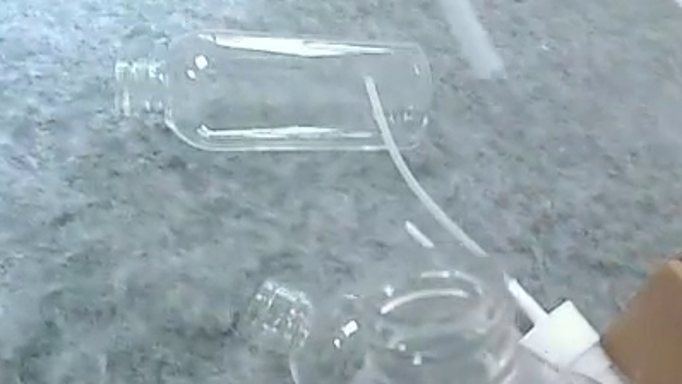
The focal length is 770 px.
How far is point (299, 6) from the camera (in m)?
0.365
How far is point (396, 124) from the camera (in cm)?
32.7
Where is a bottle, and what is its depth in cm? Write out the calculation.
Location: (227, 90)
Endpoints: (115, 90), (430, 90)
Size in the image = 430 − 115 = 315 px
True size ≈ 13.3 cm
Depth = focal length × true size / size in the image = 770 × 13.3 / 315 = 32.5 cm
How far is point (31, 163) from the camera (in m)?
0.256
